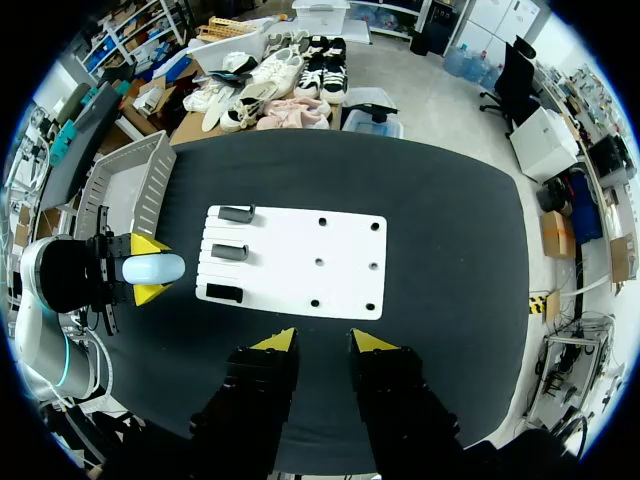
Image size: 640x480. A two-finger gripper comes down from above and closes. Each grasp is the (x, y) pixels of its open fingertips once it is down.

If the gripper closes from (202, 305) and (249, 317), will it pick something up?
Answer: No

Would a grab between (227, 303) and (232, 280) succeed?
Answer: Yes

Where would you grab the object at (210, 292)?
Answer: [[226, 305], [229, 278]]

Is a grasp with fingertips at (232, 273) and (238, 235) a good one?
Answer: Yes

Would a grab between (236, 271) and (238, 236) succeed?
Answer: Yes

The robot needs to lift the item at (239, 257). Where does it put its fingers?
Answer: [[233, 267], [236, 240]]

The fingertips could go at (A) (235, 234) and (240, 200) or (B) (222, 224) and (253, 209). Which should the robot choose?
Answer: A

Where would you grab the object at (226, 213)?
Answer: [[238, 229], [242, 204]]

